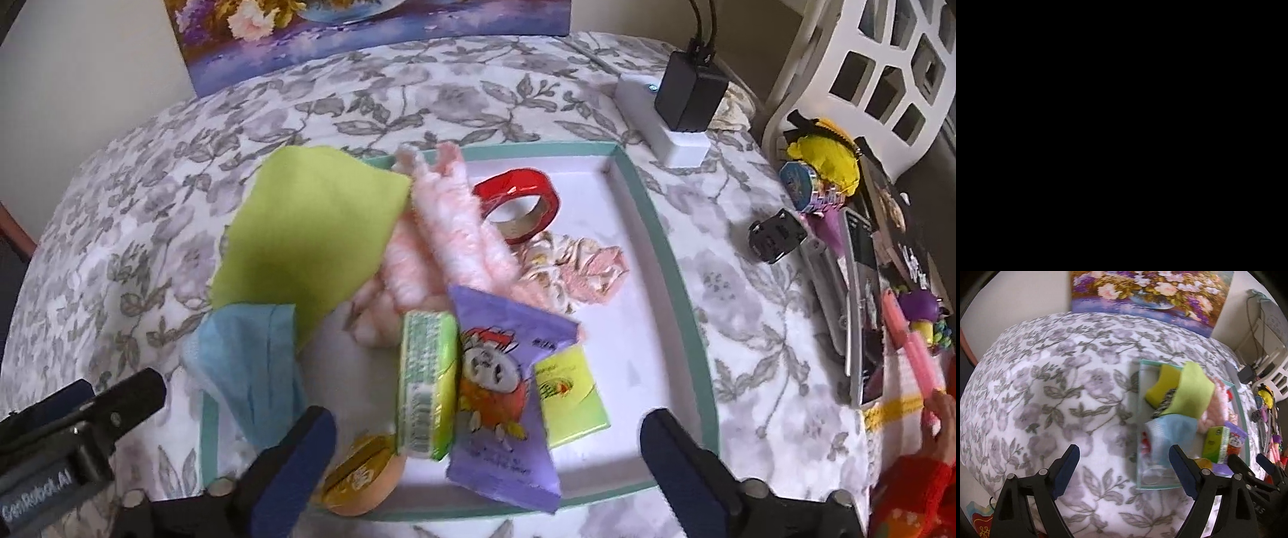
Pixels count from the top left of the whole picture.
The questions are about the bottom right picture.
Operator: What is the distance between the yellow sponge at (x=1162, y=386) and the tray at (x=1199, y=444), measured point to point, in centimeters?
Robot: My estimate is 13.5 cm.
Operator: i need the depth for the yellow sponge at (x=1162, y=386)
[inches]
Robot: It's 8.4 in away.
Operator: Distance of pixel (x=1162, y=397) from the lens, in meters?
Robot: 0.204 m from the camera.
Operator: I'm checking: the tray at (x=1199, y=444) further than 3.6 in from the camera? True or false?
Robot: true
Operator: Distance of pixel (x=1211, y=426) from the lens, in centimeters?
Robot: About 20.4 cm.
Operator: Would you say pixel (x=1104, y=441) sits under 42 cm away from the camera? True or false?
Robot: true
